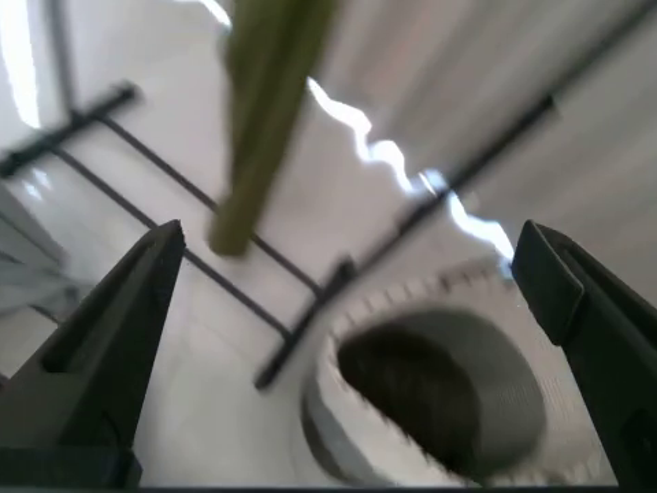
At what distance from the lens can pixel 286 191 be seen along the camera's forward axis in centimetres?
120.6

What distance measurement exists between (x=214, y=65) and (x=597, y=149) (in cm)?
105.7

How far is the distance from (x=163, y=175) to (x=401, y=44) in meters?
0.696

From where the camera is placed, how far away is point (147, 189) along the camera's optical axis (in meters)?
1.040

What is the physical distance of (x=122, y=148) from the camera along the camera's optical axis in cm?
105.8

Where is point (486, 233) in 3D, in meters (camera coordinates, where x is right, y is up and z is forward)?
(0.509, 0.042, 1.433)

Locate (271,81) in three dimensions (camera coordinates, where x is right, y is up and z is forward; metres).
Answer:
(-0.055, 0.161, 0.428)

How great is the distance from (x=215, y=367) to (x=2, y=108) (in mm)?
767

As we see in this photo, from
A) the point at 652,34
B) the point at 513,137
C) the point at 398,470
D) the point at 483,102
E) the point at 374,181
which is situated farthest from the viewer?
the point at 374,181

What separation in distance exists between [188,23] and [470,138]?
2.968ft

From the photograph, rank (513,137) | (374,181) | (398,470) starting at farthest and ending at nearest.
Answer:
(374,181) → (398,470) → (513,137)

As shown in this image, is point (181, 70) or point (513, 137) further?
point (181, 70)

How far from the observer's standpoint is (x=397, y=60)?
3.870ft

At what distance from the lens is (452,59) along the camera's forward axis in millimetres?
1104

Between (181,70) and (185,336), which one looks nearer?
(185,336)

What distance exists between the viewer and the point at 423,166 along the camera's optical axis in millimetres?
1379

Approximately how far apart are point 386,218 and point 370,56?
45.6 cm

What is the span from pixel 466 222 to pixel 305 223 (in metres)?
0.553

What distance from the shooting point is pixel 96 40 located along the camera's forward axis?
116.6 cm

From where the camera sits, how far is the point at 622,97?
99.1 centimetres

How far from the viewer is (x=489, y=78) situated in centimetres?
109.3

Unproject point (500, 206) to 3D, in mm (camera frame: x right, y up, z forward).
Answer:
(521, 123, 1349)

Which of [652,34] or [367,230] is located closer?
[652,34]
